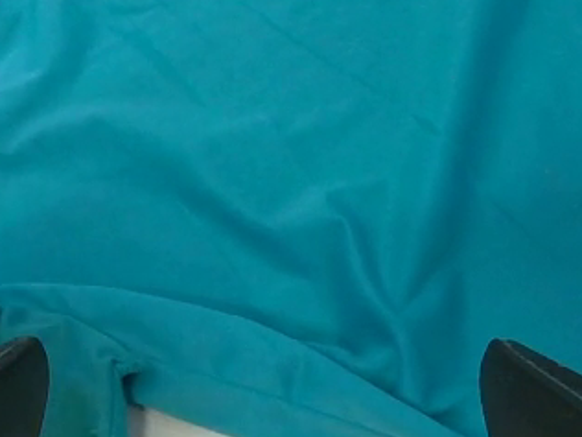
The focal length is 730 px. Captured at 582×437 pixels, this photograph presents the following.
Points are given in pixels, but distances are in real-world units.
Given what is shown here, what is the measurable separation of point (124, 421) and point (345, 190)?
0.532ft

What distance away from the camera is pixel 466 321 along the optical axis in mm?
334

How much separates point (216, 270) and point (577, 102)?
194 millimetres

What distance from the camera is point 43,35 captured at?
45.8 cm

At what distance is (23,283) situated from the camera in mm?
415

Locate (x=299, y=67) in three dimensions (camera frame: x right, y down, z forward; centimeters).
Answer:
(0.4, -8.1, 39.8)

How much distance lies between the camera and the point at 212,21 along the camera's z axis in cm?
42.4

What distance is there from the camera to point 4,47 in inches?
18.50

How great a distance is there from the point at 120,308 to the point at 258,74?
0.487 ft

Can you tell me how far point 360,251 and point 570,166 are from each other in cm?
10.4

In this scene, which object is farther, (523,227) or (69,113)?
(69,113)

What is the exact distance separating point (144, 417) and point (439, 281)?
0.550 ft

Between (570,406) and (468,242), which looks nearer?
(570,406)

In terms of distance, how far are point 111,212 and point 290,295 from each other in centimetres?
11.9

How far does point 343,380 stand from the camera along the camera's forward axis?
1.101 ft

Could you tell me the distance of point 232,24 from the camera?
0.419 meters

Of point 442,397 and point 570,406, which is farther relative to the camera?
point 442,397

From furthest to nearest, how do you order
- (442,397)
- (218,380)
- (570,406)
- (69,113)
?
1. (69,113)
2. (218,380)
3. (442,397)
4. (570,406)

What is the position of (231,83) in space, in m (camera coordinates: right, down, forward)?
(-0.034, -0.075, 0.409)

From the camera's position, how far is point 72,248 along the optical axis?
41.1 cm

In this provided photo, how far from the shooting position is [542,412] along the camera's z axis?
0.115 meters

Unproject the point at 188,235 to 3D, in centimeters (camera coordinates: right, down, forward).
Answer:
(-5.5, 0.9, 39.1)

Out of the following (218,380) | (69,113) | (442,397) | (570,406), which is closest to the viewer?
(570,406)
